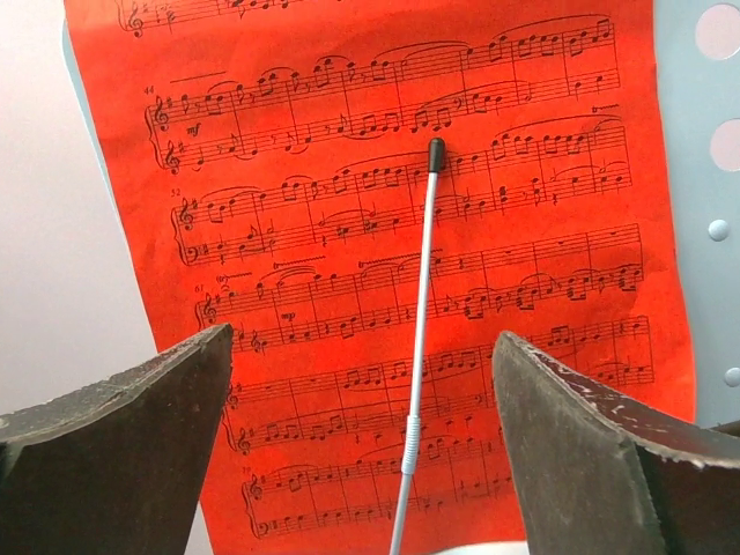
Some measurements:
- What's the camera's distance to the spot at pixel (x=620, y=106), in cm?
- 18.6 centimetres
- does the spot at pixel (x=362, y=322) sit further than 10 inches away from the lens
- no
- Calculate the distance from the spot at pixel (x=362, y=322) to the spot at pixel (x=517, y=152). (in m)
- 0.090 metres
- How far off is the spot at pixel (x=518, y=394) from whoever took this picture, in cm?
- 11.8 centimetres
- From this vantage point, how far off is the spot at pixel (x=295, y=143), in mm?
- 195 millimetres
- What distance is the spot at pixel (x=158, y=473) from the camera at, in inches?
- 4.0 inches
